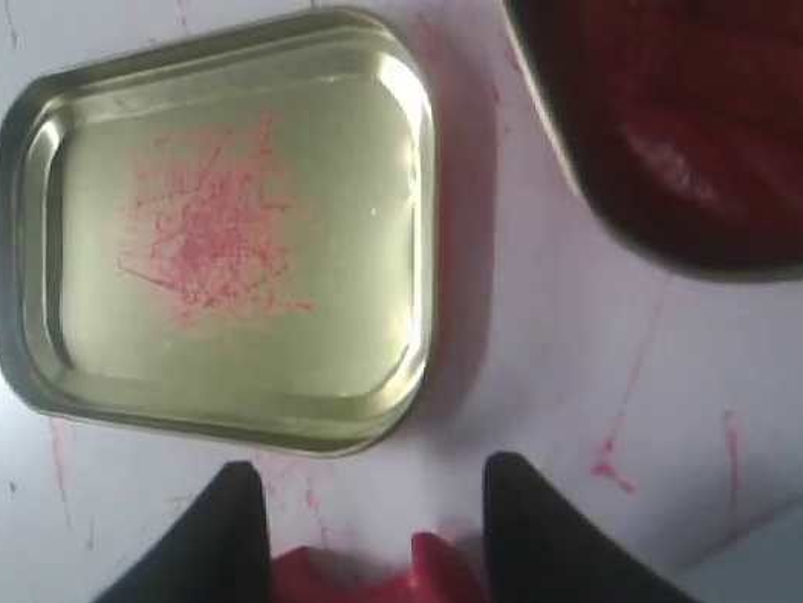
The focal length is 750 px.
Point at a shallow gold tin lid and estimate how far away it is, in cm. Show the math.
Location: (213, 205)
Edge pixels: (213, 35), (213, 436)
Apparent span = 436 - 35 = 401 px
Actual span: about 9.4 cm
Distance = focal length * actual span / apparent span = 750 * 9.4 / 401 = 17.6 cm
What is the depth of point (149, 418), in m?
0.193
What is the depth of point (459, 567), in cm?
14.7
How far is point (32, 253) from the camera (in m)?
0.219
